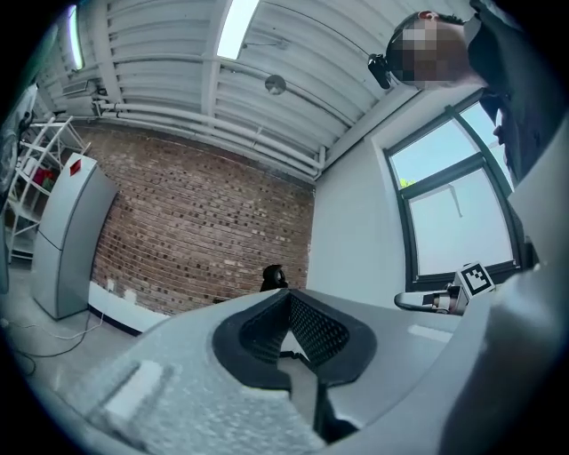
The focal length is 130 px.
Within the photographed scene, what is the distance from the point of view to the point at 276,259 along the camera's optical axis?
5.002 ft

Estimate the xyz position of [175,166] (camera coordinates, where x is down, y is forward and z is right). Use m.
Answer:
(-0.670, 1.274, -1.328)

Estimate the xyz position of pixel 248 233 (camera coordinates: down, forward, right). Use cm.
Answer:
(12.3, 147.3, -42.5)

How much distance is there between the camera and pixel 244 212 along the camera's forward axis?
4.963 feet

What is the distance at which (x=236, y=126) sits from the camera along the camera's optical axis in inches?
53.11

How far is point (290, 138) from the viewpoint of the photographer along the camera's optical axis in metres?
1.78

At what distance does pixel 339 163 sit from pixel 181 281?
7.637ft

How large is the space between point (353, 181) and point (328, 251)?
841 mm

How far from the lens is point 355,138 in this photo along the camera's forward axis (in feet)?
4.53

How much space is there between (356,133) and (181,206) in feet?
7.07

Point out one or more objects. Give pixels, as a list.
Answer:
- window screen [462, 241]

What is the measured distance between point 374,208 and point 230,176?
5.325 feet

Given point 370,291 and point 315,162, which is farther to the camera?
point 315,162

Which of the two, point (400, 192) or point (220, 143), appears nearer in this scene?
point (400, 192)

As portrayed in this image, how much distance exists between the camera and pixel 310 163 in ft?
5.49

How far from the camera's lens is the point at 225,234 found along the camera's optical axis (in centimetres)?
135.7

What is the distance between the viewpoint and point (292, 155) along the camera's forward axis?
66.41 inches

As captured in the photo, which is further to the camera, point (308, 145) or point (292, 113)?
point (308, 145)
